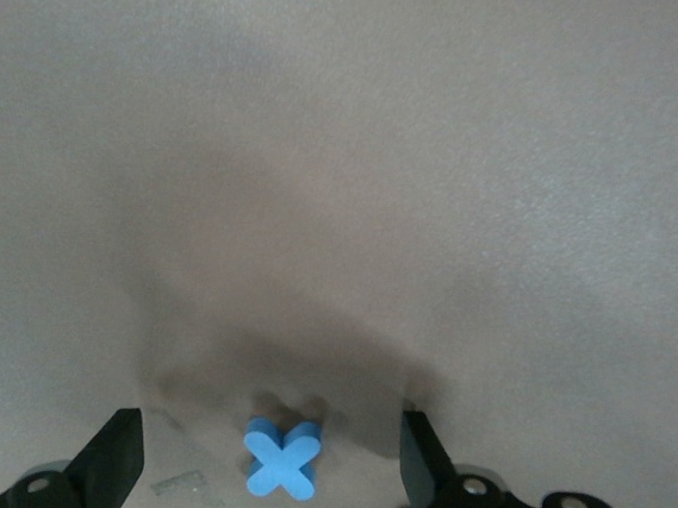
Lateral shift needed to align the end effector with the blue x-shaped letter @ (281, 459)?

0.5 centimetres right.

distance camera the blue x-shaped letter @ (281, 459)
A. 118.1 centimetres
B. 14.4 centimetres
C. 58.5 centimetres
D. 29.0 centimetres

B

